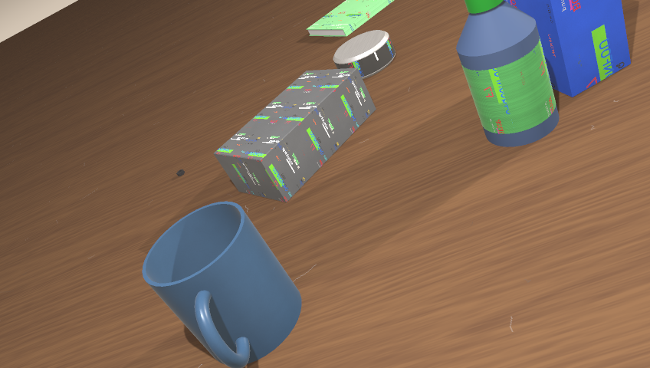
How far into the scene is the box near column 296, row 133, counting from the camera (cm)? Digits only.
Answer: 58.0
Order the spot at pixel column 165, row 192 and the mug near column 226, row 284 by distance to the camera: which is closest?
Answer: mug near column 226, row 284
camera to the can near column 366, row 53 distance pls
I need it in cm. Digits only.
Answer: 72.6
